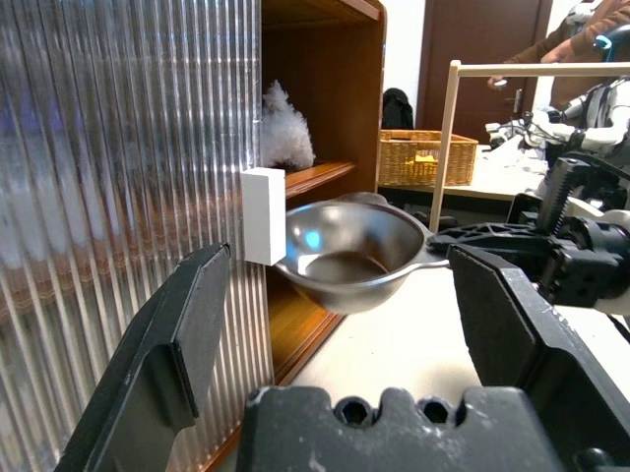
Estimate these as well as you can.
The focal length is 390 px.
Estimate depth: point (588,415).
Close to 2.5 inches.

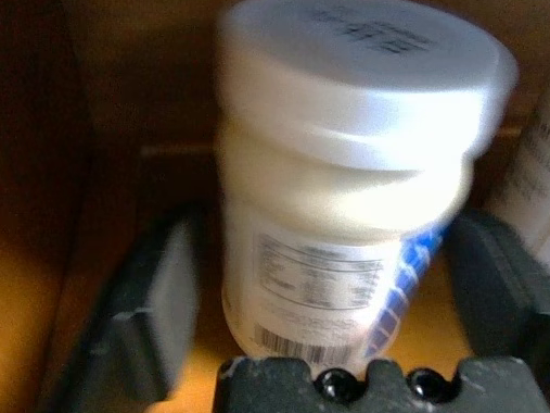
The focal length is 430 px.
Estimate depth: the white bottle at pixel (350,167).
Close to 2.9 inches.

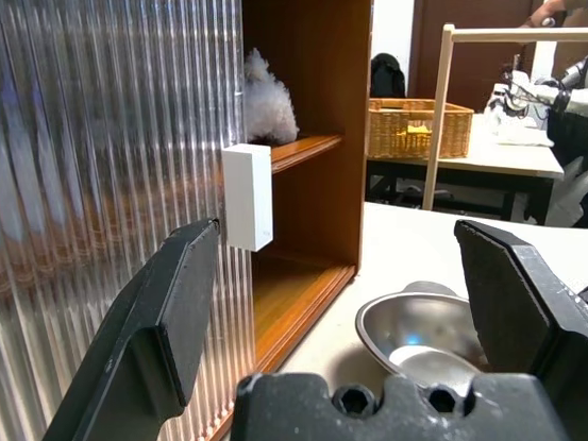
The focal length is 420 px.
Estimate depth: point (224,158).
Close to 9.7 inches.

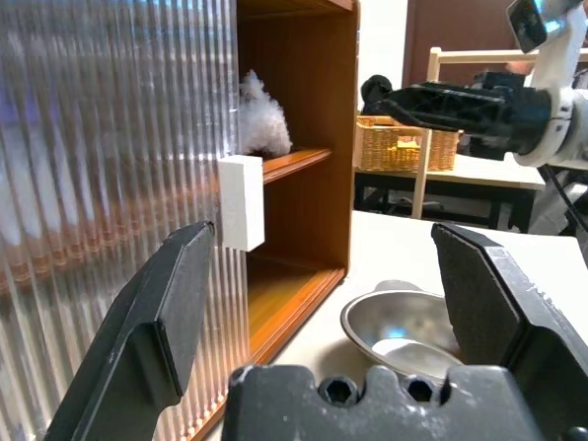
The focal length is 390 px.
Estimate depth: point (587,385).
Close to 2.4 inches.

